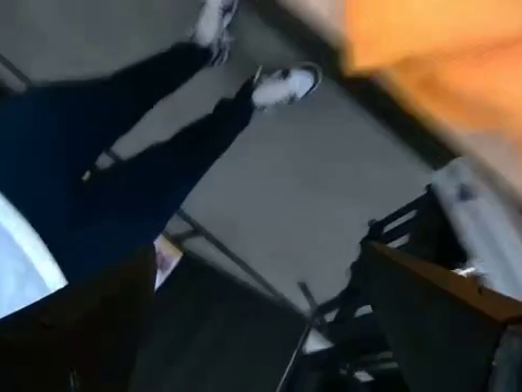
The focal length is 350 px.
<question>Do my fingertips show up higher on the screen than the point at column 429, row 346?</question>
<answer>yes</answer>
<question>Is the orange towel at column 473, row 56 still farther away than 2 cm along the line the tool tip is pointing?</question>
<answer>yes</answer>
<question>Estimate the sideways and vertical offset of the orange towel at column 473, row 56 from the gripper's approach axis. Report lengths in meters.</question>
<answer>0.077 m right; 0.059 m up</answer>
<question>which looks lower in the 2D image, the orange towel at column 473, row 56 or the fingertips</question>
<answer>the fingertips</answer>
